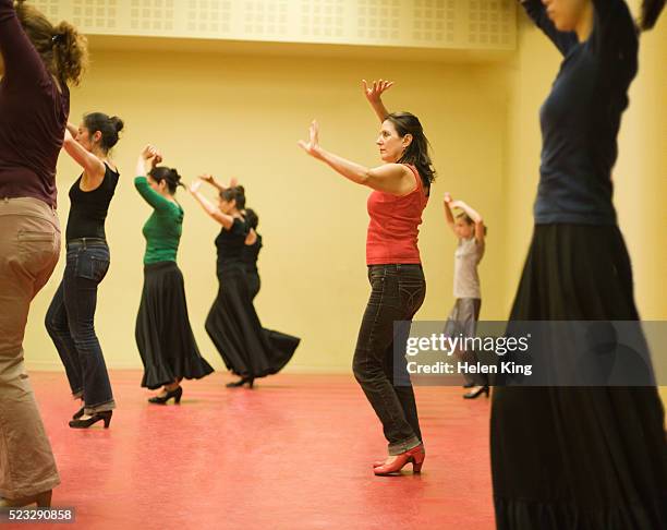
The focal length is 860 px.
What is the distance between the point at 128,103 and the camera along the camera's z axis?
8.77 metres

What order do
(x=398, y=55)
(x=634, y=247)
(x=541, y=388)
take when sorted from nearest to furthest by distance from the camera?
(x=541, y=388)
(x=634, y=247)
(x=398, y=55)

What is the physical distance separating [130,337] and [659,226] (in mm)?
6143

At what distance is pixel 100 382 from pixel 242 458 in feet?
2.91

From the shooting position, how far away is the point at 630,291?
1938mm

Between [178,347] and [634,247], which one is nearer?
[634,247]

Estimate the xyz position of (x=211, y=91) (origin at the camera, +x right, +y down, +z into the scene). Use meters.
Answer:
(-1.24, -1.78, 8.81)

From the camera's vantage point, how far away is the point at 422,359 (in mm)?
3559

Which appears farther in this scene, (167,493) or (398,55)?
(398,55)

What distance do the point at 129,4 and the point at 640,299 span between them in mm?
5865

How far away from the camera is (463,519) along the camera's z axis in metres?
2.67

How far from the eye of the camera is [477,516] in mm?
2715

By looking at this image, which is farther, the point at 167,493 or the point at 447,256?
the point at 447,256

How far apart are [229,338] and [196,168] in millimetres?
2799

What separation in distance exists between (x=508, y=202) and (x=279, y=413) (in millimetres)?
4341

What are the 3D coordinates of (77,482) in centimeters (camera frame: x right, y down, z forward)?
(-92, 78, 309)

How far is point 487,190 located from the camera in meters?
8.88

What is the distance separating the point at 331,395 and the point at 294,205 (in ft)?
9.15

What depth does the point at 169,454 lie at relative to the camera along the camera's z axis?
3750 millimetres

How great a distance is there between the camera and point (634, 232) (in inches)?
157

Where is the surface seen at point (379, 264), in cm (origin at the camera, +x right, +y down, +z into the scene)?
(18, 0, 336)

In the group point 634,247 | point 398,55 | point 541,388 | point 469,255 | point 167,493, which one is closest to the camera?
point 541,388

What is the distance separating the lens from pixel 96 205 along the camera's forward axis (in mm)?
4059
